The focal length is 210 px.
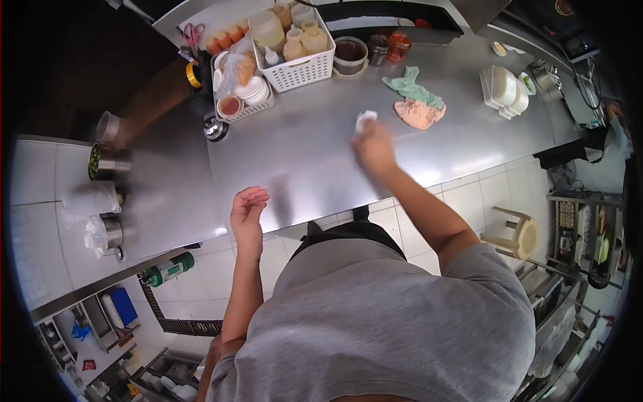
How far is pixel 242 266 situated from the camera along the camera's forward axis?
341 mm

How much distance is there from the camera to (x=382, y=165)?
422 millimetres

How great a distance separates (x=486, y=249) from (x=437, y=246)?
0.131 m

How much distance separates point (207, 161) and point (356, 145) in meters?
0.426

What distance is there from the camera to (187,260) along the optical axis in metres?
1.197

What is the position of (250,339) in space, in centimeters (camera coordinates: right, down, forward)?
(-8.2, 14.9, 18.3)

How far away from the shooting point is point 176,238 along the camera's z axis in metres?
0.574

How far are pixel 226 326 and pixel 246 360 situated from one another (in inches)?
8.12

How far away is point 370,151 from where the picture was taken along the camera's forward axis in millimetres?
431

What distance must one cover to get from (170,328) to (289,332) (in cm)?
255.2

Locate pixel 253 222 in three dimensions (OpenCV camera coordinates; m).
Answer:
(-0.124, 0.029, 0.346)

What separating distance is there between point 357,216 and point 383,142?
95.3 cm

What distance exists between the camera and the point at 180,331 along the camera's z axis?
1.552 m

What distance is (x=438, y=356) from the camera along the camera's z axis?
4.77 inches

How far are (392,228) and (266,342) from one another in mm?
1296

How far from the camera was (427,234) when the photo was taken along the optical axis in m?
0.370

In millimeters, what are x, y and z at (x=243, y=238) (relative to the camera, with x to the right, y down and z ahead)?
(-144, 57, 342)

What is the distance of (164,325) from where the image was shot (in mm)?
1534
